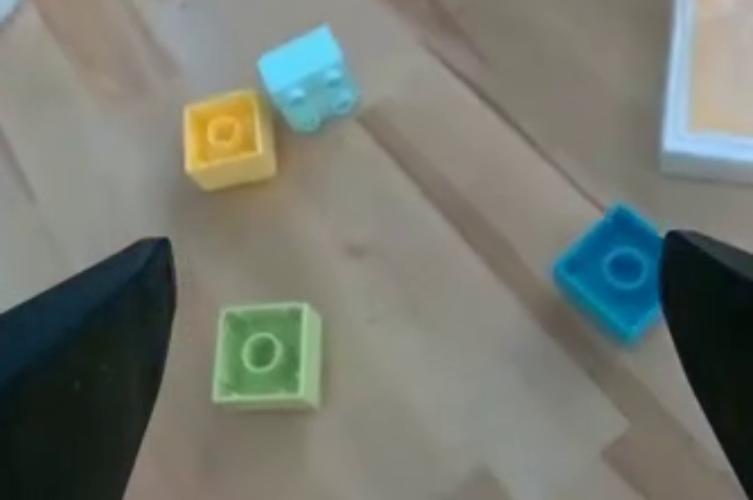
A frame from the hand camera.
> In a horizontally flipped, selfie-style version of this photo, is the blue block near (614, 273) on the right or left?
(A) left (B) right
A
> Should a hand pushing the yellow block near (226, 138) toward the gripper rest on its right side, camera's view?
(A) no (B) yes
A
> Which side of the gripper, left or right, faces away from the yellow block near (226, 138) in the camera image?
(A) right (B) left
A
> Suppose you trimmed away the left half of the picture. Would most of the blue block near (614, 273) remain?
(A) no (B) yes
B
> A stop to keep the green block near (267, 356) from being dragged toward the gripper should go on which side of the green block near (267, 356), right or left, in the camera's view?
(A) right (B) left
A
